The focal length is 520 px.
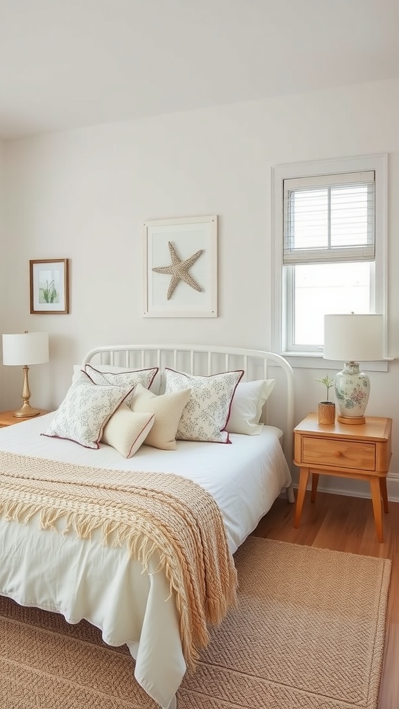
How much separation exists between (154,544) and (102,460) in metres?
0.98

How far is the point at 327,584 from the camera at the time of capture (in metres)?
2.37

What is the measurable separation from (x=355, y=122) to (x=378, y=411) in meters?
1.83

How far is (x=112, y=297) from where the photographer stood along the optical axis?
4059mm

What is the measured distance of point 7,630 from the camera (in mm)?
2023

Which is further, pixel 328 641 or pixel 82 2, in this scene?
pixel 82 2

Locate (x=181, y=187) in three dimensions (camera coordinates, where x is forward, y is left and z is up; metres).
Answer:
(3.76, 0.13, 1.20)

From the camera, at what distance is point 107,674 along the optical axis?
1782mm

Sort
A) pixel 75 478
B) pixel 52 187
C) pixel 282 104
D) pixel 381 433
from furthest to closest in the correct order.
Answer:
pixel 52 187 → pixel 282 104 → pixel 381 433 → pixel 75 478

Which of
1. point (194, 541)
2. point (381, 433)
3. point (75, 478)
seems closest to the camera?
point (194, 541)

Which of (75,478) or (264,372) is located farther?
(264,372)

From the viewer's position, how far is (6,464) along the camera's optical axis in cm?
236

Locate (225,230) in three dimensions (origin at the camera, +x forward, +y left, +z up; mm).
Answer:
(3641, -182, 864)

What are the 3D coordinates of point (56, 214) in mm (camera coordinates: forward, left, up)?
(4234, 1163, 1135)

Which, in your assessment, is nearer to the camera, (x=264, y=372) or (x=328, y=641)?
(x=328, y=641)

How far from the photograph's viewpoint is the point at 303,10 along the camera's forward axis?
2465 millimetres

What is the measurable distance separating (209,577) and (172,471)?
570 mm

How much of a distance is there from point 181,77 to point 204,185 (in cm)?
73

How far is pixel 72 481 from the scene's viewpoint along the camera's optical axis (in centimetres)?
212

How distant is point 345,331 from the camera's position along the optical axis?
2.94 metres

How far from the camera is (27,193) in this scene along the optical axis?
14.3 ft

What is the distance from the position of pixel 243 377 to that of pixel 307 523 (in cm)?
103

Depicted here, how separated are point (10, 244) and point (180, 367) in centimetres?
192
